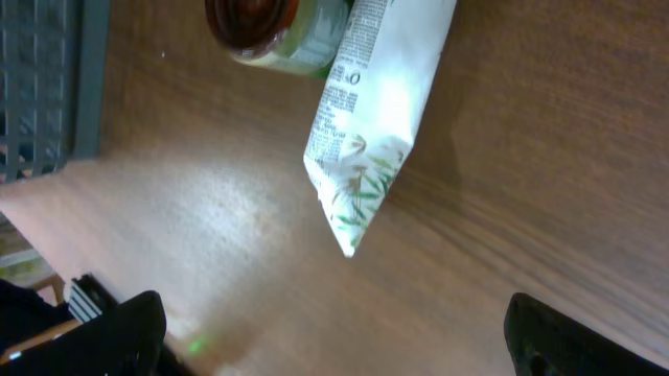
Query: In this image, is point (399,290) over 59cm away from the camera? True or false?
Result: False.
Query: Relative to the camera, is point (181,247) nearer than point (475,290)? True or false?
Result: False.
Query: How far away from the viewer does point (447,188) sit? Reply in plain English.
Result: Point (447,188) has a depth from the camera of 21.8cm.
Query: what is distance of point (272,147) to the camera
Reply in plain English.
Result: The estimated depth of point (272,147) from the camera is 28.5cm.
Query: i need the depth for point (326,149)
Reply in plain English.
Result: Seen from the camera, point (326,149) lies at a depth of 20.0cm.
